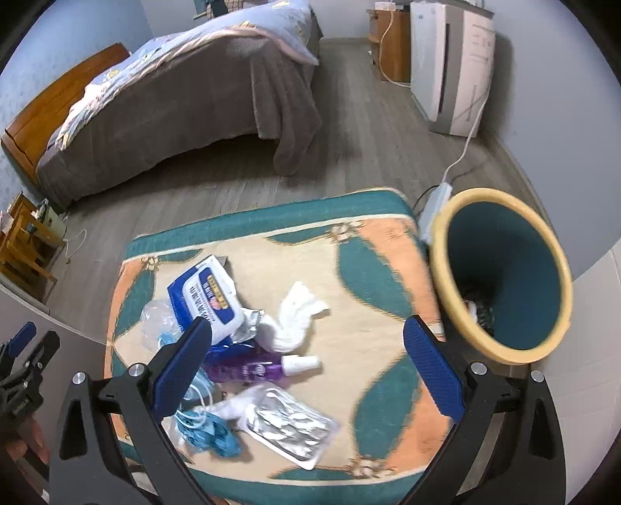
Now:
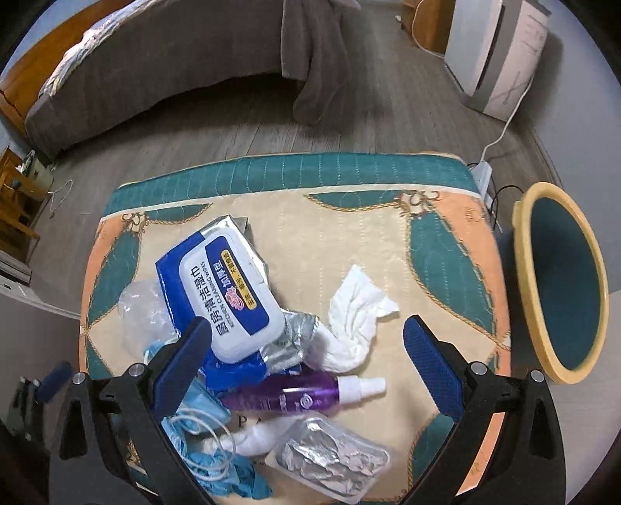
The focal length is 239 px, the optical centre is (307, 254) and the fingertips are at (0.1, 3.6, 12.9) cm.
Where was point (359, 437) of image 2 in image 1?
[306, 406]
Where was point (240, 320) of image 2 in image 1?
[218, 316]
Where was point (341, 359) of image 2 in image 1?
[284, 342]
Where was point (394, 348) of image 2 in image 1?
[328, 337]
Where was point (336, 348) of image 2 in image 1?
[281, 335]
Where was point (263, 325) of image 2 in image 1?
[231, 318]
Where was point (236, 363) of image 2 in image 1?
[216, 344]
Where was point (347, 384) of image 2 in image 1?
[290, 361]
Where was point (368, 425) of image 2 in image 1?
[311, 395]
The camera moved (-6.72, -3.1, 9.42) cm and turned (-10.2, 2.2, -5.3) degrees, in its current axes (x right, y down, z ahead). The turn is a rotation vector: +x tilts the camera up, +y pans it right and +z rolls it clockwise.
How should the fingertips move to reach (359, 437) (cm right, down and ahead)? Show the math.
Match in image 1: (306, 406)
Lens distortion: too large to triangulate
Depth ≈ 15.3 cm
Right of the camera ≈ 4.4 cm
Down from the camera ≈ 15.4 cm
From the fingertips = (right, down, depth) − fingertips = (4.4, 15.4, 15.3) − (0.1, 3.6, 12.9) = (4.3, 11.8, 2.4) cm
Between the fingers? no
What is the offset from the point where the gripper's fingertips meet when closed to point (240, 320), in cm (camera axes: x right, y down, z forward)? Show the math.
Match in image 1: (218, 316)
Lens distortion: small
With the camera's turn undone = (218, 316) rotated by (10.2, -2.2, 5.3) degrees = (207, 264)
Shift in y = 264 − 320 = -56 px
Pixels from centre = 264 − 254 = 10 px
Depth = (focal length × move down − pixels from centre × move ahead) / shift = (239 × (-3.1) − 10 × 9.42) / (-56) = (-740.9 − 94.2) / (-56) = -835.1 / (-56) = 14.9 cm
Right of the camera ≈ -4.4 cm
Down from the camera ≈ 4.3 cm
From the fingertips = (right, down, depth) − fingertips = (-4.4, 4.3, 14.9) − (0.1, 3.6, 12.9) = (-4.5, 0.7, 2.0) cm
Between the fingers? no
